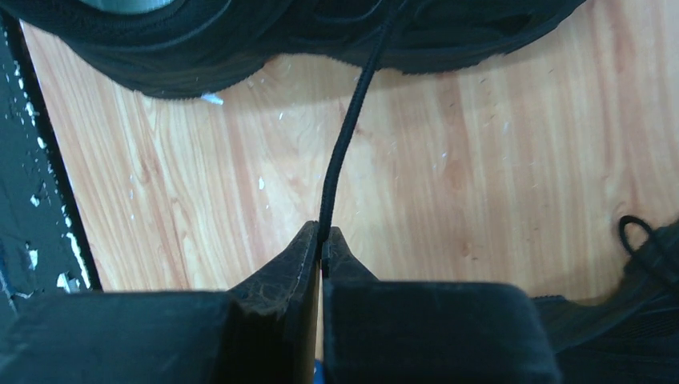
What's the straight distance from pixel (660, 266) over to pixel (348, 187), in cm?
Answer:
18.0
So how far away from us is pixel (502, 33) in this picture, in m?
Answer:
0.161
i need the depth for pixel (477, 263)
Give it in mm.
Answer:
224
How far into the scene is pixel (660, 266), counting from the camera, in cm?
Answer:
18.8
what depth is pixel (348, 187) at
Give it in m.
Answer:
0.224
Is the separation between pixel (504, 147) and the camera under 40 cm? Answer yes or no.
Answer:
Yes
